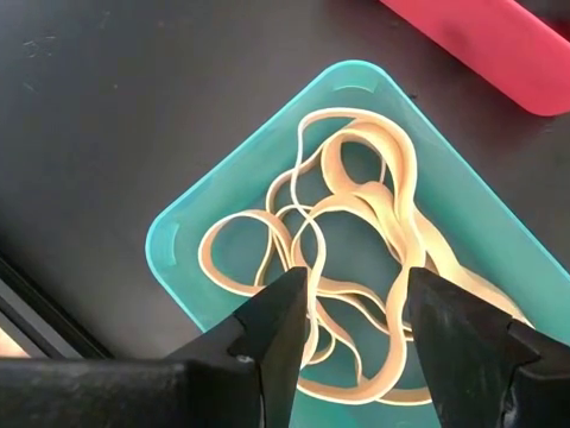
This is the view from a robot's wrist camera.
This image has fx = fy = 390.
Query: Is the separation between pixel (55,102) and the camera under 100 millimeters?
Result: No
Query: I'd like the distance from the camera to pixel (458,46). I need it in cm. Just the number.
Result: 20.4
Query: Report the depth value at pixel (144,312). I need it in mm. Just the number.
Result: 235
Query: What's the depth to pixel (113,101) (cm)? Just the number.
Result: 24.4
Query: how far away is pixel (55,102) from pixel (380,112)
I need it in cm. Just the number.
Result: 20.1
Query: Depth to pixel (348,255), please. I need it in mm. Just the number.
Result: 221
